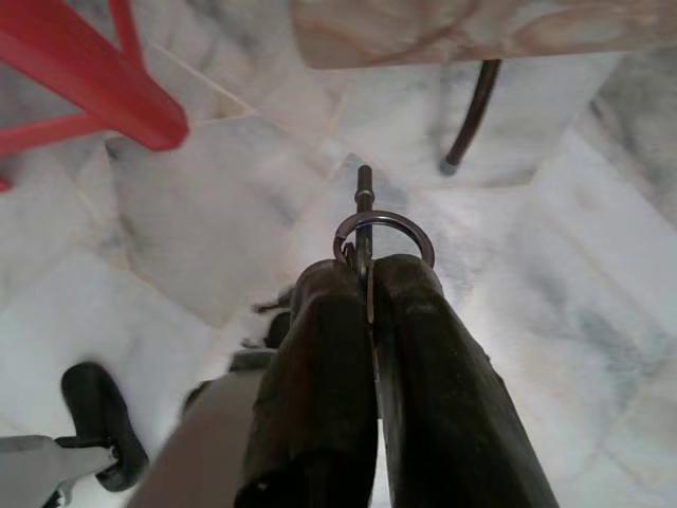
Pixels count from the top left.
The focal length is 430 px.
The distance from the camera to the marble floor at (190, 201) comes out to 65.6 cm.
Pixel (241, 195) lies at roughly 65.5 cm from the camera.
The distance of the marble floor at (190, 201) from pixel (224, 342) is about 22.2 cm.
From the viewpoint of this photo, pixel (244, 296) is 64.8 cm away.
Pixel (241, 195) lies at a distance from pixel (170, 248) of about 13.6 cm.
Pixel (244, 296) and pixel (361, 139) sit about 30.0 cm from each other.
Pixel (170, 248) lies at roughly 65.4 cm from the camera.
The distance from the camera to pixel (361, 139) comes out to 65.5 cm.
